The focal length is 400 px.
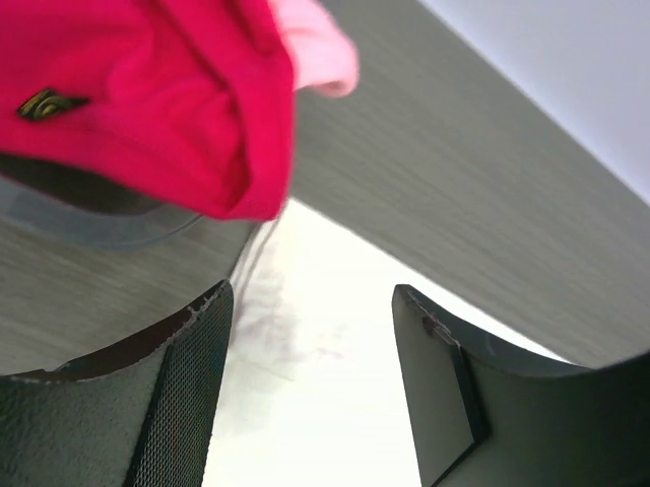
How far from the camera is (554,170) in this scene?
49.7 centimetres

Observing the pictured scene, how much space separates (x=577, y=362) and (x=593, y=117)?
343 millimetres

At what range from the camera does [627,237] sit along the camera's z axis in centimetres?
54.2

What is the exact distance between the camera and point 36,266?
19.4cm

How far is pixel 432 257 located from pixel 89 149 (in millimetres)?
265

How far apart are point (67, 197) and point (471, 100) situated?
0.41m

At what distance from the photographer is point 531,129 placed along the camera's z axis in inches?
19.77

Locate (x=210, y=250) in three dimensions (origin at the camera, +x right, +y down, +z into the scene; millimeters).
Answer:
(-70, 3, 241)

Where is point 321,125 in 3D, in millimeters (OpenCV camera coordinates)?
(-4, -97, 321)

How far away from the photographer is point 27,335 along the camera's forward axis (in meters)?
0.18

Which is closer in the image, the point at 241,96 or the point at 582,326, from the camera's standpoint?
the point at 241,96

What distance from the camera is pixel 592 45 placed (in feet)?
1.52

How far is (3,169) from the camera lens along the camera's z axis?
0.649 feet

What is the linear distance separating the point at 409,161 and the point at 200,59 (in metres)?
0.24

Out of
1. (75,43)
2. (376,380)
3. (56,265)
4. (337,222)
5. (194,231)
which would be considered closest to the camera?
(75,43)

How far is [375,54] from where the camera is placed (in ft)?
1.27

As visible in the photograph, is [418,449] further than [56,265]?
No
